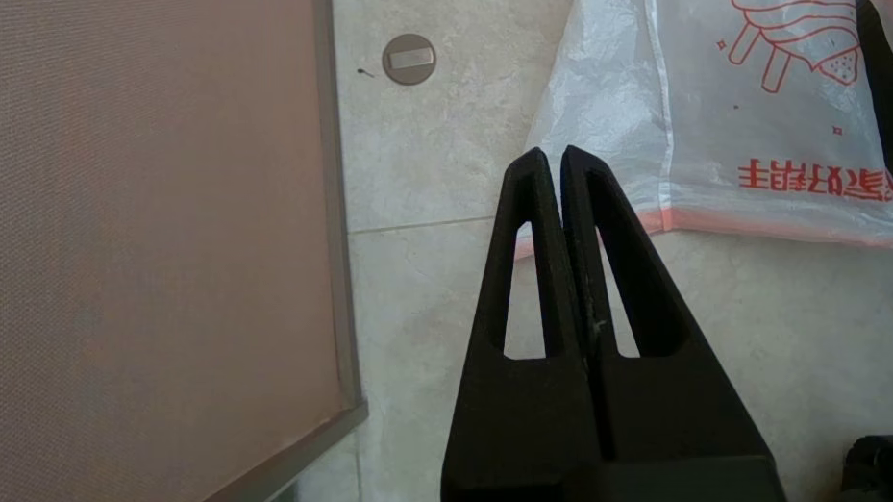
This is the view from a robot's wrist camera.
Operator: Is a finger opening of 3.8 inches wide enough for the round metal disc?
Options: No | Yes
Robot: Yes
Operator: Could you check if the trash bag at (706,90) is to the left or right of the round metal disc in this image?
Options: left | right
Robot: right
